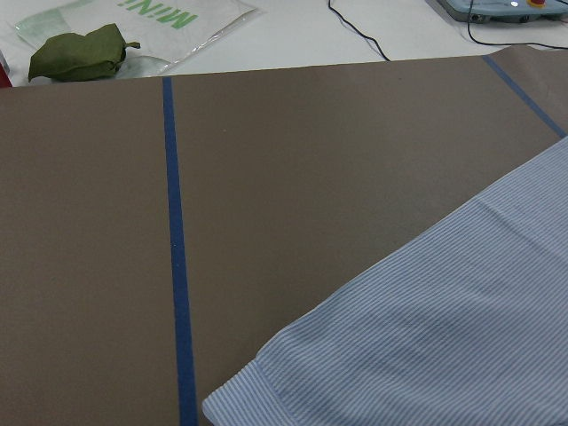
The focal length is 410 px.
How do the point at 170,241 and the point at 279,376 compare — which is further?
the point at 170,241

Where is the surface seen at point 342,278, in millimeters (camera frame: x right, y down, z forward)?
(42, 46, 302)

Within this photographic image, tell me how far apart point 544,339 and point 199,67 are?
0.594 metres

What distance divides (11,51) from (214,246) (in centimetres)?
59.4

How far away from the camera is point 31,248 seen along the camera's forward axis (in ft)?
0.988

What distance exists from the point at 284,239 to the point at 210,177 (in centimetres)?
9.1

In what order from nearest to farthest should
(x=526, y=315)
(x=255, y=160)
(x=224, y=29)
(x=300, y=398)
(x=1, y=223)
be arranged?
1. (x=300, y=398)
2. (x=526, y=315)
3. (x=1, y=223)
4. (x=255, y=160)
5. (x=224, y=29)

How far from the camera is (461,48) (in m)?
0.764

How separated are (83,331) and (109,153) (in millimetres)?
170

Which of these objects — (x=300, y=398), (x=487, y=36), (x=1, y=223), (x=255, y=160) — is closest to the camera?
(x=300, y=398)

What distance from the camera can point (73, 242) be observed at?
12.07 inches

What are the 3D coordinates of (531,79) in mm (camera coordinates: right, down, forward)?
(299, -165, 498)

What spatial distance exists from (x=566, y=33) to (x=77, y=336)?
1009 millimetres

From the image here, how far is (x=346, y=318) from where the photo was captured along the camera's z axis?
0.276 m

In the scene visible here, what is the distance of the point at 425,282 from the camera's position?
0.301 m

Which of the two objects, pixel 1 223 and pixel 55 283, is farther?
pixel 1 223

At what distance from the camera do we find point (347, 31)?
77.7 cm

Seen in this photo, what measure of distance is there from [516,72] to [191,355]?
0.500 m

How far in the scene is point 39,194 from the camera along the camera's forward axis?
334 mm

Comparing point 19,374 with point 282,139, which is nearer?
point 19,374

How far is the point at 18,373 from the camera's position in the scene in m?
0.244

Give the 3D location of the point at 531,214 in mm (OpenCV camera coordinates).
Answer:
(212, -1, 354)

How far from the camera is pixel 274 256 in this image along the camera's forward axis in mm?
311
